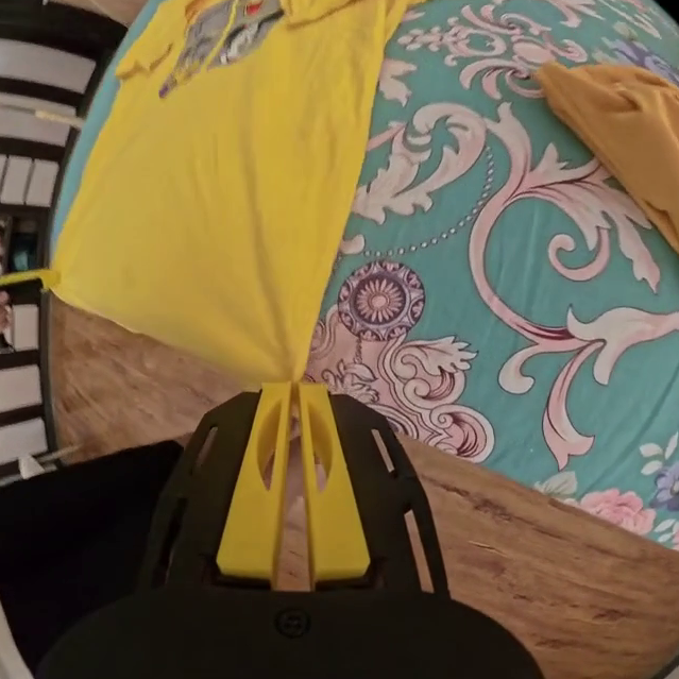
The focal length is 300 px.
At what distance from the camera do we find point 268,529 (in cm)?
5.9

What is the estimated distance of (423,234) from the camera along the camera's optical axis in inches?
7.49

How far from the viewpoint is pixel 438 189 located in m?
0.188

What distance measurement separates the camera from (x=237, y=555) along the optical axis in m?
0.051

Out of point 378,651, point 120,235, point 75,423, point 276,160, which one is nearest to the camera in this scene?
point 378,651

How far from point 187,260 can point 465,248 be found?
0.227 m

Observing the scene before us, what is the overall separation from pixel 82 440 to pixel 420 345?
278.7 cm

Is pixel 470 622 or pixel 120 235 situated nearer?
pixel 470 622

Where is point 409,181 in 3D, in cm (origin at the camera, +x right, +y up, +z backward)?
(5.1, 10.9, -19.4)

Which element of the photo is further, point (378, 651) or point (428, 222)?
point (428, 222)

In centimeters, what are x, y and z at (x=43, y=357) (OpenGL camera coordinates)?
(-268.8, -3.8, -186.4)

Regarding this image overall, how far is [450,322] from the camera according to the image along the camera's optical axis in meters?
0.184

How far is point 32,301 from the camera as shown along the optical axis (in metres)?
1.704

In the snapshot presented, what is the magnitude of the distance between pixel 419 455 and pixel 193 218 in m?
0.802

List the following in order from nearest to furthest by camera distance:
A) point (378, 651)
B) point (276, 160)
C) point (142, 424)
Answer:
point (378, 651)
point (276, 160)
point (142, 424)

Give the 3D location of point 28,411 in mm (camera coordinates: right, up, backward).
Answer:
(-2869, -544, -1722)

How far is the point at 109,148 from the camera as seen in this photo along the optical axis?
12.63 inches

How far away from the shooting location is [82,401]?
1.713m

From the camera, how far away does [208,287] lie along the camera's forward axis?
0.784ft

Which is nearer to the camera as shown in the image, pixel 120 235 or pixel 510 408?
pixel 510 408

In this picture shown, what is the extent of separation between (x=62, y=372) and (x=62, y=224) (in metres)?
2.410

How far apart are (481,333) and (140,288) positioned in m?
0.314

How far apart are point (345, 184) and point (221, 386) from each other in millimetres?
1098
